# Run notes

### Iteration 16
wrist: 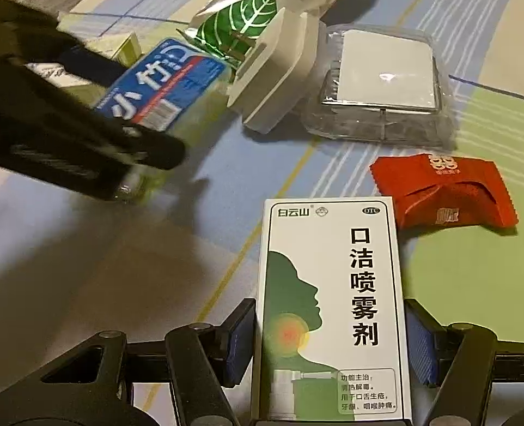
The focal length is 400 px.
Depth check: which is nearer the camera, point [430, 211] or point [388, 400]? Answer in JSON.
{"estimate": "point [388, 400]"}
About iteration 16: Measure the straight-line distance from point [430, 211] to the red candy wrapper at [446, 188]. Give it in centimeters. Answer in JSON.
{"estimate_cm": 1.2}

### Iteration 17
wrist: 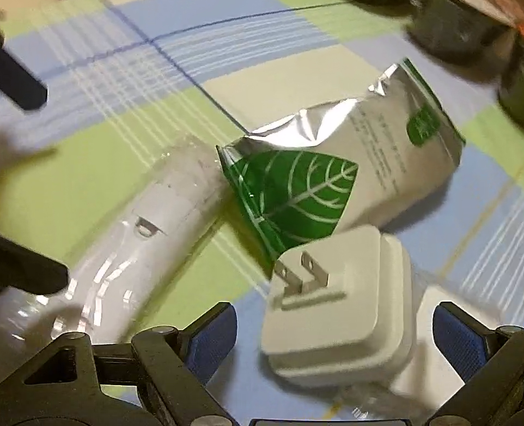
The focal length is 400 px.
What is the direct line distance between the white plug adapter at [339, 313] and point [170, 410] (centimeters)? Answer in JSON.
{"estimate_cm": 7.1}

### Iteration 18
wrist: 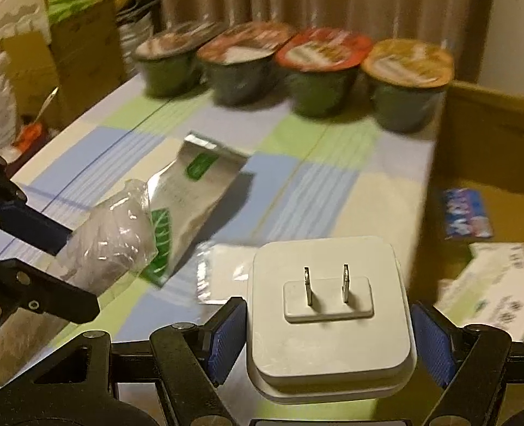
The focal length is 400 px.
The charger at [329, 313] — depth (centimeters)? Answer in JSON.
{"estimate_cm": 11.3}
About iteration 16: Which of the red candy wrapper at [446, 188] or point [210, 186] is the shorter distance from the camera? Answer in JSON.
{"estimate": "red candy wrapper at [446, 188]"}

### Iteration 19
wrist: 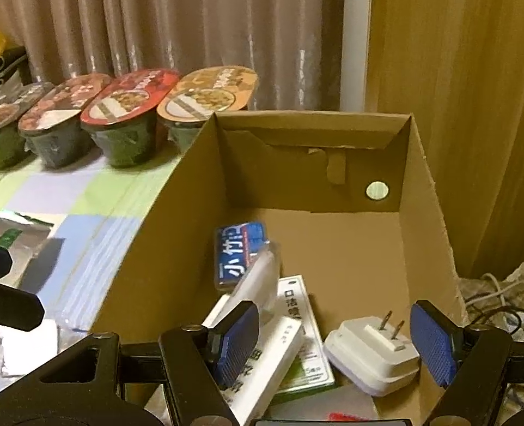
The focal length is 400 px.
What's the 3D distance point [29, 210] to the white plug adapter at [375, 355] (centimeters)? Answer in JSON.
{"estimate_cm": 45.3}
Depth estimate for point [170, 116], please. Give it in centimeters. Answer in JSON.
{"estimate_cm": 46.4}
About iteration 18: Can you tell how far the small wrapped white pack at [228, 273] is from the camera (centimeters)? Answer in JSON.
{"estimate_cm": 30.3}
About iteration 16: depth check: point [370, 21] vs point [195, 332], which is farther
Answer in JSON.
{"estimate": "point [370, 21]"}
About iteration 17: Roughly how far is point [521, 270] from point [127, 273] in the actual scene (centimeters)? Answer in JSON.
{"estimate_cm": 21.9}
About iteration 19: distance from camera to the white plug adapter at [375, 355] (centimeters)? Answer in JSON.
{"estimate_cm": 23.9}
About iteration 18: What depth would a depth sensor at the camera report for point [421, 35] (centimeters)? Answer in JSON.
{"estimate_cm": 109.5}
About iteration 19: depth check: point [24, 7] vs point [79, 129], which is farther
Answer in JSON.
{"estimate": "point [24, 7]"}
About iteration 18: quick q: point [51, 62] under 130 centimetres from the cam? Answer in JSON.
{"estimate": true}
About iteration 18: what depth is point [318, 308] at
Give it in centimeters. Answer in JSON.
{"estimate_cm": 11.5}
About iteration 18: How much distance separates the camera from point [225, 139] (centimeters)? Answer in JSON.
{"estimate_cm": 50.2}
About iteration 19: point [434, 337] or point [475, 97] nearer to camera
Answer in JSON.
{"estimate": "point [434, 337]"}
